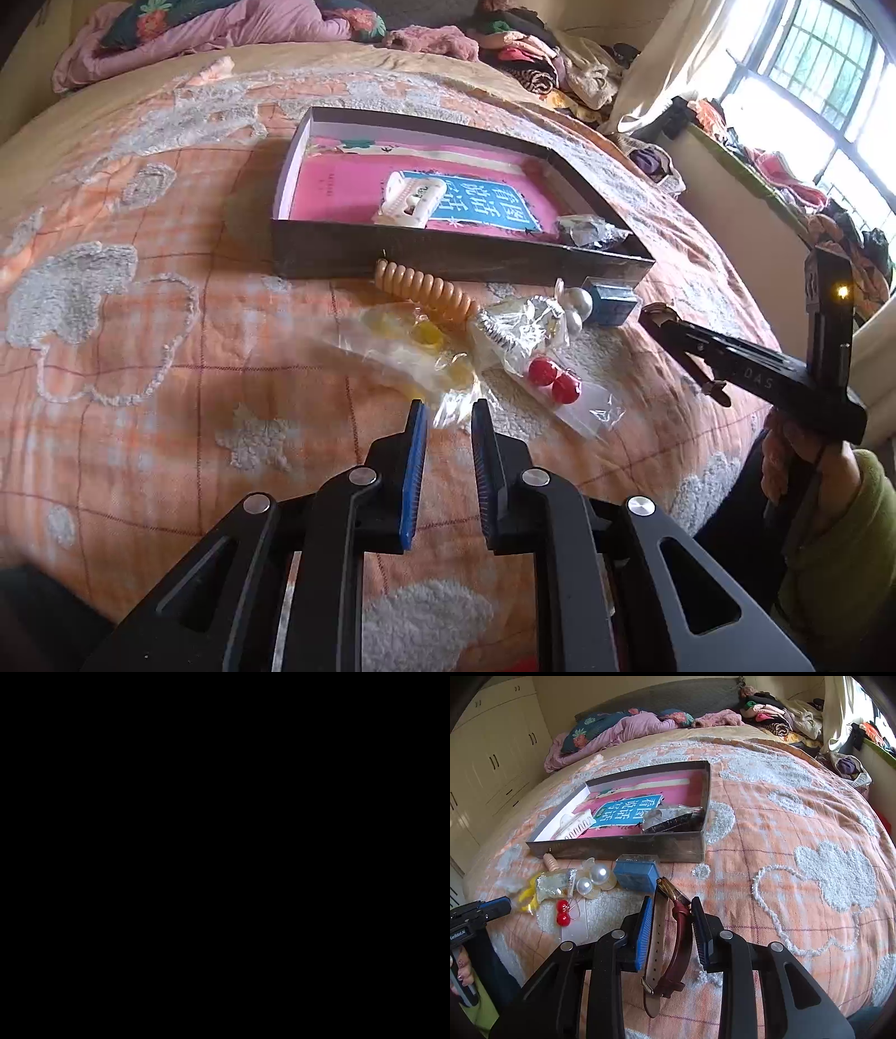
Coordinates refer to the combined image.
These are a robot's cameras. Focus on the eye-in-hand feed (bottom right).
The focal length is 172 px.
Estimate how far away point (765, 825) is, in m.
0.182
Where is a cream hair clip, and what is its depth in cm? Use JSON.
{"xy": [575, 828], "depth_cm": 23.7}
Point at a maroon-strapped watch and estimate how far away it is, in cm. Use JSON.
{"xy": [684, 945], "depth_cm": 9.9}
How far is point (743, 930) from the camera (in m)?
0.118
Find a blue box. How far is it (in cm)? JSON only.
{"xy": [635, 875], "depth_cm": 15.4}
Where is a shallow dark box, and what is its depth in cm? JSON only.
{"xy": [616, 846], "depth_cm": 17.7}
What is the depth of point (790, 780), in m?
0.263
